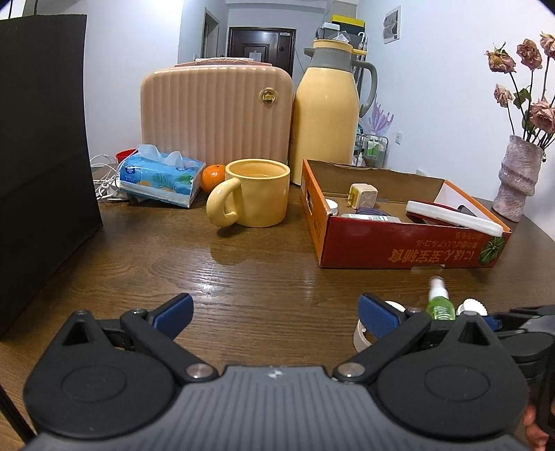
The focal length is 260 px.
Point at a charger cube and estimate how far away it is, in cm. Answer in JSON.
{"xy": [363, 195], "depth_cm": 43.4}
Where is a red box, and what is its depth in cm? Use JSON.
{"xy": [409, 248], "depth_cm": 28.9}
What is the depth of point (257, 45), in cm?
368.0
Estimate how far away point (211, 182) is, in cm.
43.1
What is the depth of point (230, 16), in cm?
332.9
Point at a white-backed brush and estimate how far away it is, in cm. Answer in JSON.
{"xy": [454, 218], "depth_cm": 30.7}
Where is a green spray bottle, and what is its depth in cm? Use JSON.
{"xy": [438, 305], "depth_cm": 21.0}
